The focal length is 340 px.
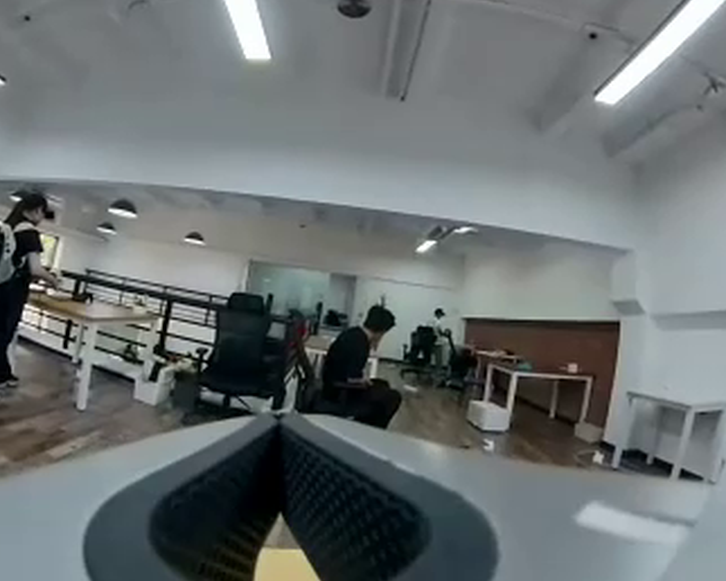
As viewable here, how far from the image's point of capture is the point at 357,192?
3.245 meters

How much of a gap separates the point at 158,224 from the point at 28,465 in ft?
15.064

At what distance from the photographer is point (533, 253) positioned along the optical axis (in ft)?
19.480

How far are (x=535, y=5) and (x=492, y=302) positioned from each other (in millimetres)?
4456

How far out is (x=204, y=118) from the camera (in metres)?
3.135

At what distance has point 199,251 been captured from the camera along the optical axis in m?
4.985

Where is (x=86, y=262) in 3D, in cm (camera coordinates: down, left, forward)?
(-40.6, 492.1, 481.9)

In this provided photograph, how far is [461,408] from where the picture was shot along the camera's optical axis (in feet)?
16.014

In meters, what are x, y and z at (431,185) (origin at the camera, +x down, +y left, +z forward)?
(-1.022, -0.705, 3.323)

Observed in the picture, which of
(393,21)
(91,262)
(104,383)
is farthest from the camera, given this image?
(91,262)

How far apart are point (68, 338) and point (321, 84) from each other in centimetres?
417.2

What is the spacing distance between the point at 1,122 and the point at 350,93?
15.861 ft

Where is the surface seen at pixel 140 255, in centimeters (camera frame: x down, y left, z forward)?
(-53.3, 370.3, 488.9)

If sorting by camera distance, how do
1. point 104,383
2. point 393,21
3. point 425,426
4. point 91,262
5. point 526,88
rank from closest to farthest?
point 393,21 < point 104,383 < point 526,88 < point 425,426 < point 91,262

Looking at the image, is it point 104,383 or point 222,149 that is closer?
point 104,383

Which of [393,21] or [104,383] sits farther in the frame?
[104,383]

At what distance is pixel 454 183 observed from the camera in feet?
10.979

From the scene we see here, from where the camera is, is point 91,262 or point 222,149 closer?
point 222,149

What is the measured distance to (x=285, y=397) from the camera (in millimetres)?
3209

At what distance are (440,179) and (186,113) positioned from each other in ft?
9.421

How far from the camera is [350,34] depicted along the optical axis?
2617mm

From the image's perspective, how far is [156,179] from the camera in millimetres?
3072

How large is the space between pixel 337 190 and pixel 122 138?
8.618ft
